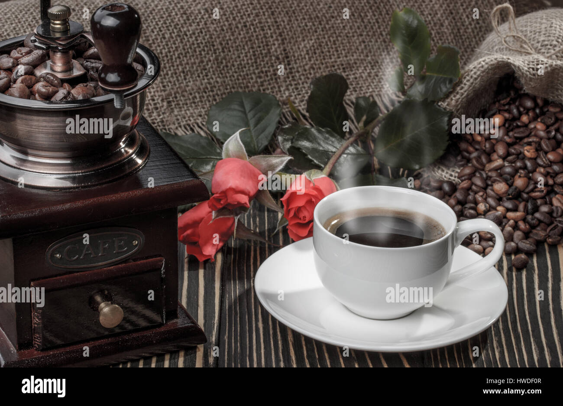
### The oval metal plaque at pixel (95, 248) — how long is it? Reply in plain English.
The overall length of the oval metal plaque at pixel (95, 248) works out to 5.5 cm.

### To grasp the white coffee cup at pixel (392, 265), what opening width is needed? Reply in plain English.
Width-wise, the white coffee cup at pixel (392, 265) comes in at 7.3 cm.

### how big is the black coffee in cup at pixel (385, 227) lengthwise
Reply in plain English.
Lengthwise, the black coffee in cup at pixel (385, 227) comes in at around 7.1 cm.

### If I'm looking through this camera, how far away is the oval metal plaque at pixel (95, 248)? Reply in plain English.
The z-distance from the camera to the oval metal plaque at pixel (95, 248) is 53.5 cm.

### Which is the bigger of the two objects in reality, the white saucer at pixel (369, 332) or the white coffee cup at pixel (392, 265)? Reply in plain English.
Regardless of how they appear in the image, the bigger of the white saucer at pixel (369, 332) and the white coffee cup at pixel (392, 265) is the white saucer.

